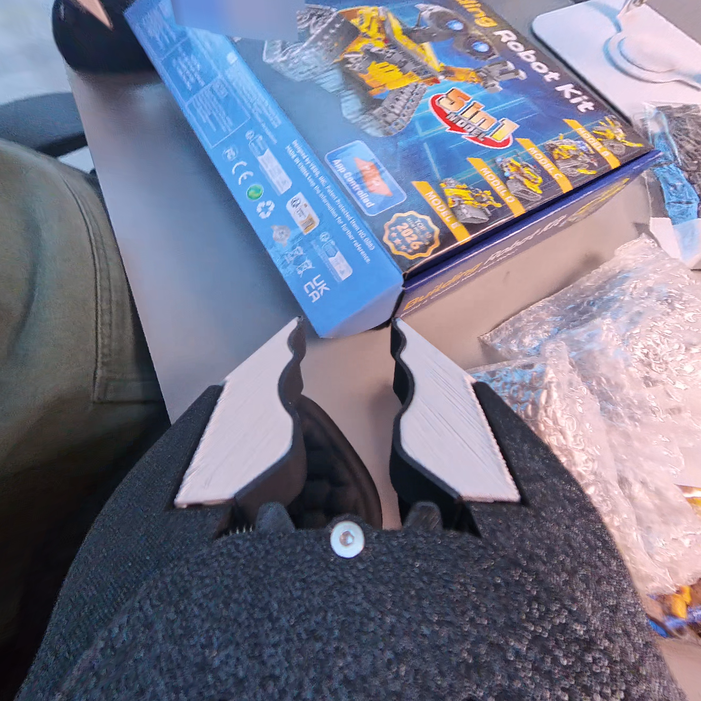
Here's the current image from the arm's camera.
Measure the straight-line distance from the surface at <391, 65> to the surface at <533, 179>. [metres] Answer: 0.131m.
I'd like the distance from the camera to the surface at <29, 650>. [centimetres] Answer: 14.1cm.
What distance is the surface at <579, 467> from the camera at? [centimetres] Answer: 14.5cm.
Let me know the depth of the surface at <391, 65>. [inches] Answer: 8.2in.
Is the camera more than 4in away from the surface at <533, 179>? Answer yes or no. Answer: Yes.
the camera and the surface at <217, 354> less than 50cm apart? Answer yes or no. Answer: Yes.
